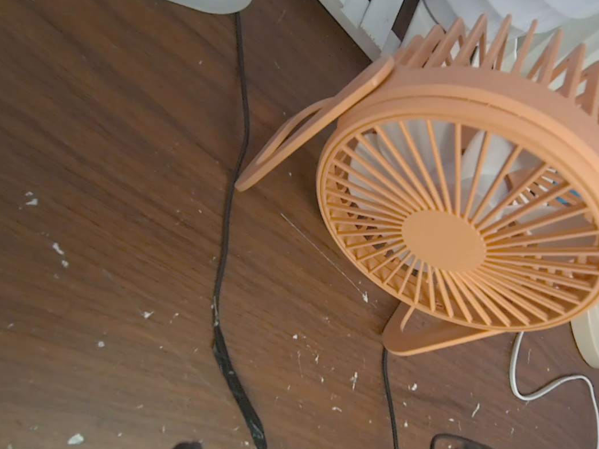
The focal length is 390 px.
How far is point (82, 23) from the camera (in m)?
0.17
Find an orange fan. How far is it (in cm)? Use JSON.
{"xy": [475, 211], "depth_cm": 15.7}
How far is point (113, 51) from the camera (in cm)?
17.9
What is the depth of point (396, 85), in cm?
14.2
